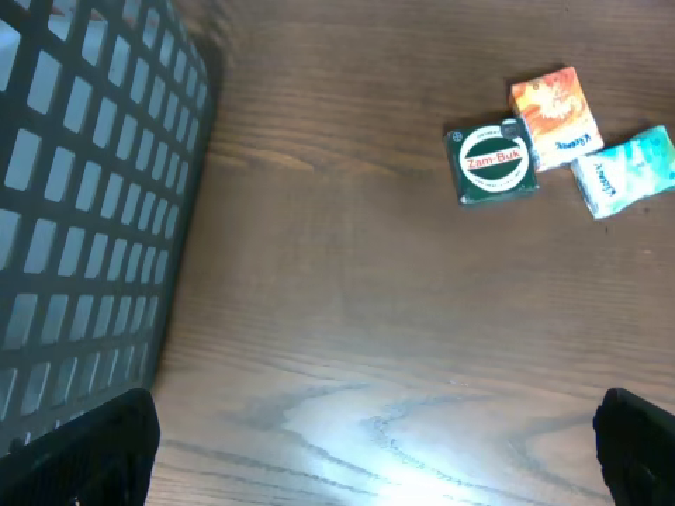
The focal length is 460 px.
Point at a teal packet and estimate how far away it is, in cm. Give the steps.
Location: (636, 169)
Edge pixels: (618, 145), (641, 199)
Span in pixels = sqrt((641 - 618)^2 + (199 - 145)^2) = 59 px
Physical span ≈ 4.6 cm
Depth = focal length * physical span / span in pixels = 460 * 4.6 / 59 = 35.9 cm
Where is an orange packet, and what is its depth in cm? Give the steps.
Location: (547, 97)
Edge pixels: (539, 78), (571, 159)
Span in pixels = sqrt((571 - 539)^2 + (159 - 78)^2) = 87 px
Physical span ≈ 7.3 cm
Depth = focal length * physical span / span in pixels = 460 * 7.3 / 87 = 38.6 cm
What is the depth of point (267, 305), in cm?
39.4
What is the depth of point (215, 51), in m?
0.43
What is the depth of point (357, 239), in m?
0.40
